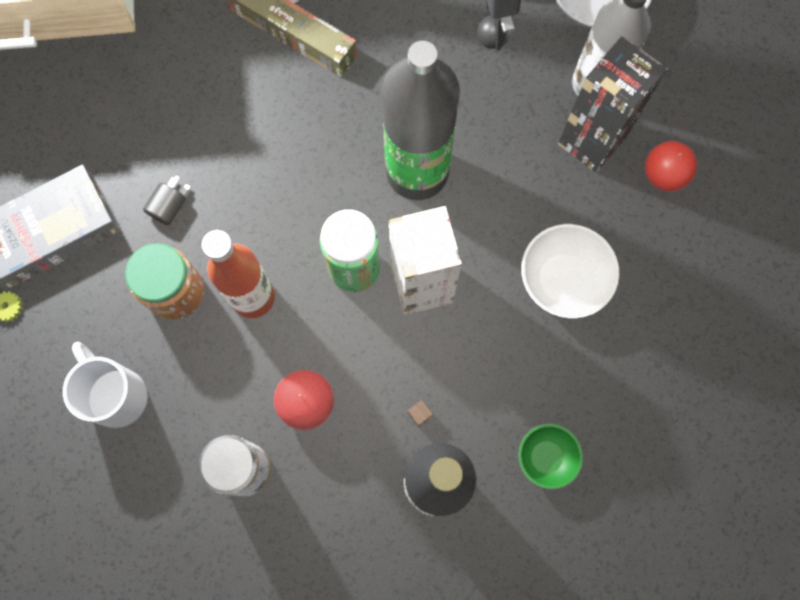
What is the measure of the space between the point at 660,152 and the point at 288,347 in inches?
21.97

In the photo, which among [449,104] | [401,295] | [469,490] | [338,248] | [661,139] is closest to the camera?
[469,490]

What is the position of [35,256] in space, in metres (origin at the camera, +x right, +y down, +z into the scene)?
(-0.477, -0.057, 1.118)

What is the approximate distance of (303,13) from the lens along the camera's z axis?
1.200 metres

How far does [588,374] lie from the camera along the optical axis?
3.671ft

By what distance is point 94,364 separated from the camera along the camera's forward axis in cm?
106.0

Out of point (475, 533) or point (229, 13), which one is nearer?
point (475, 533)

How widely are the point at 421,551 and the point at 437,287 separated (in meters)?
0.330

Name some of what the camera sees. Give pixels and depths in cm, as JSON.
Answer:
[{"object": "bowl", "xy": [570, 271], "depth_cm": 114.9}, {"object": "bottle", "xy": [238, 276], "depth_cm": 98.4}]

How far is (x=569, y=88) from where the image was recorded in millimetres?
1220

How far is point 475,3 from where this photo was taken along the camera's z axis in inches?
49.36

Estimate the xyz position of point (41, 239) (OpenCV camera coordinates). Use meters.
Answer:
(-0.472, -0.080, 1.123)

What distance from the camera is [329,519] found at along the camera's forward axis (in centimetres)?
107.5

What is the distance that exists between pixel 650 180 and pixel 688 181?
49 mm

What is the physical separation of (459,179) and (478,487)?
0.418 metres

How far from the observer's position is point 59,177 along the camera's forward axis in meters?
1.145

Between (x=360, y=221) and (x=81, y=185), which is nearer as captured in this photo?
(x=360, y=221)

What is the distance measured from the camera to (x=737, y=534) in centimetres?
106.9
